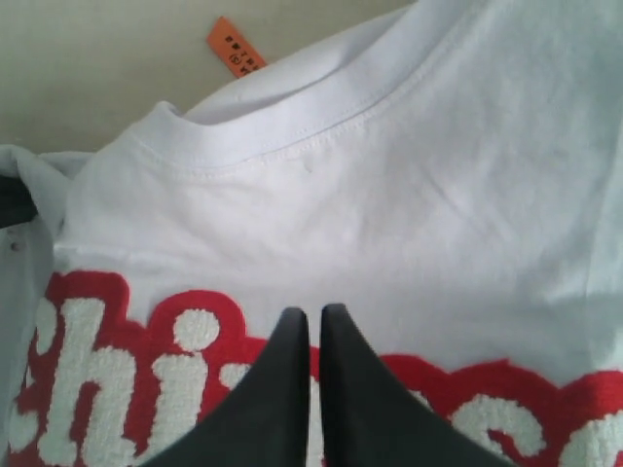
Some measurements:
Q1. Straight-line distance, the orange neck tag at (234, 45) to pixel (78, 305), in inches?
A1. ~5.1 in

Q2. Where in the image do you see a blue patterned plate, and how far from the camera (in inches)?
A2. no blue patterned plate in view

